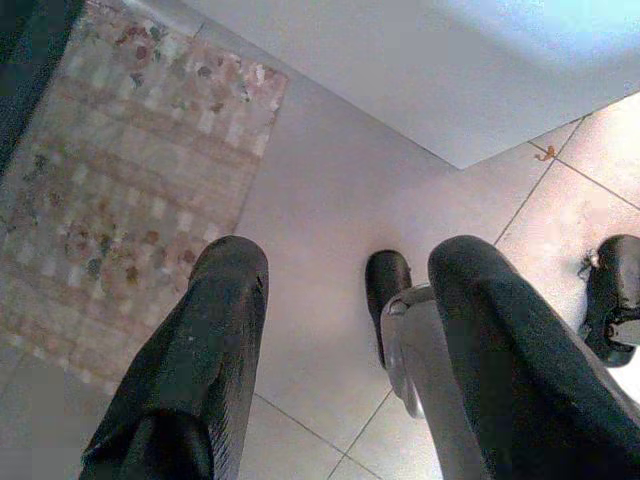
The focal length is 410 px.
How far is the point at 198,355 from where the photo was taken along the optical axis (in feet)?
0.198

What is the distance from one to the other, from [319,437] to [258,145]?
47.2 cm

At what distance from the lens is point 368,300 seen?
610mm

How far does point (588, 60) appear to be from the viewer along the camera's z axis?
0.219 m

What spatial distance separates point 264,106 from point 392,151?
8.09 inches

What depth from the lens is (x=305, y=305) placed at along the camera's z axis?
2.090 ft

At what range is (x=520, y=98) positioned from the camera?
29.5 centimetres

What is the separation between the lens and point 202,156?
2.086ft

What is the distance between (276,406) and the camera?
654 millimetres

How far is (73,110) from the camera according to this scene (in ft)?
2.138

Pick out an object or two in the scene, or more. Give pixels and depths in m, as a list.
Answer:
- patterned mat [110,190]: 0.656 m

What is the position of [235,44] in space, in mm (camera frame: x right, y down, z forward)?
(-134, -294, 614)

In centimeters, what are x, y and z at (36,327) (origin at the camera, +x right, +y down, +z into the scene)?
(-49.1, 15.1, 69.1)

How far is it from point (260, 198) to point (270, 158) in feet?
0.207

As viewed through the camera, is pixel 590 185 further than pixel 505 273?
Yes

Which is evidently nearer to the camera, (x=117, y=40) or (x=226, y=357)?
(x=226, y=357)

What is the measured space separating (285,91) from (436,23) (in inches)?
15.09

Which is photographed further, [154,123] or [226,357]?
[154,123]
